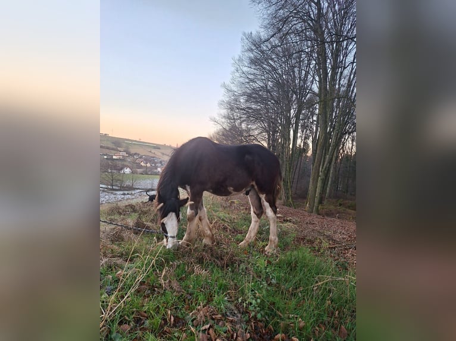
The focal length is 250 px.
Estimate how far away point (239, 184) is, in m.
3.568
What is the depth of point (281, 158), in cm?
344.9
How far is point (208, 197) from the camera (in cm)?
354.9
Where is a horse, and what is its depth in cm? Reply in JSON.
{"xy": [218, 182], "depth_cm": 352.5}
